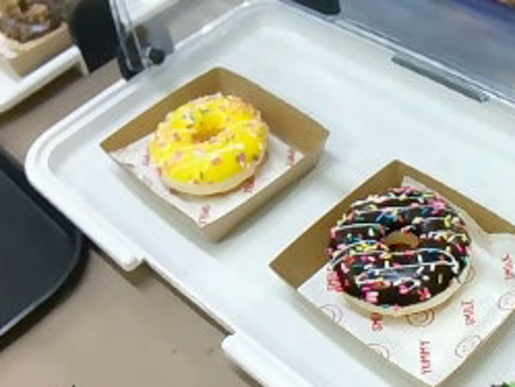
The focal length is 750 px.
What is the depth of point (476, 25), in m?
0.397
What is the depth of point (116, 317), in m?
0.512
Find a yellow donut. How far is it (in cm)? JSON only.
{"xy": [207, 143], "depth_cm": 57.2}
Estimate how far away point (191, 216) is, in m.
0.540
